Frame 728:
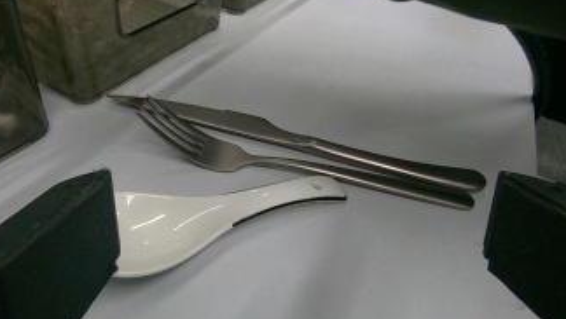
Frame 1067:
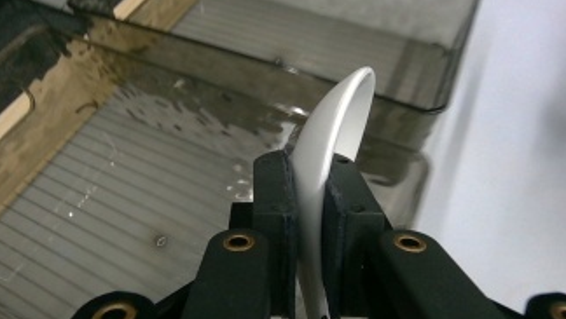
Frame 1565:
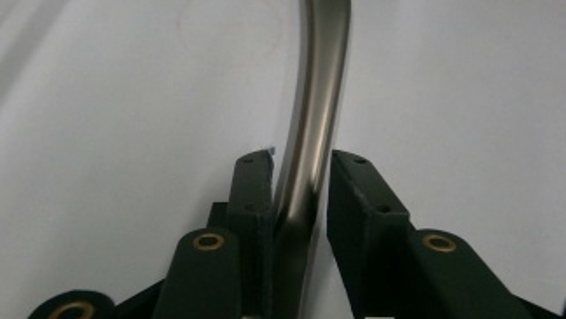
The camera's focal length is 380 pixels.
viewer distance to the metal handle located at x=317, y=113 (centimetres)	11
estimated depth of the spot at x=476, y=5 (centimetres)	16
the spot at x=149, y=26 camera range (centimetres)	14
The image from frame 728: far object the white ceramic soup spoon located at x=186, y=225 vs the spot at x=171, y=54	spot at x=171, y=54
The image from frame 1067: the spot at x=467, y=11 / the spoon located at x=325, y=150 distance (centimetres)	24
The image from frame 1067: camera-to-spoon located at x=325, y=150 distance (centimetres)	10
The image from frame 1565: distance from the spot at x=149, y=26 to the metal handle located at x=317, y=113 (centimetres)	7
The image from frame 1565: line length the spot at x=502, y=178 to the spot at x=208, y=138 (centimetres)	9
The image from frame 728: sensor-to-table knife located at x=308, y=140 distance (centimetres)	23
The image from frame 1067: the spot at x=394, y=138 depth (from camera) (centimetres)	22
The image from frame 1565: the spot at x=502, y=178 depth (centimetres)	12
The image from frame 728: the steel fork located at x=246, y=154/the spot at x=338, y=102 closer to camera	steel fork located at x=246, y=154
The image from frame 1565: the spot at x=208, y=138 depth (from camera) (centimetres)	12
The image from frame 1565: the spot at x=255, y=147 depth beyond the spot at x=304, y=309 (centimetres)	3
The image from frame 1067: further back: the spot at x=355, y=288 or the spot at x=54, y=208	spot at x=54, y=208
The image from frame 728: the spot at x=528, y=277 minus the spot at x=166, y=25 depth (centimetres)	-18
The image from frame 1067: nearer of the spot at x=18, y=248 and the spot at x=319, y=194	spot at x=319, y=194
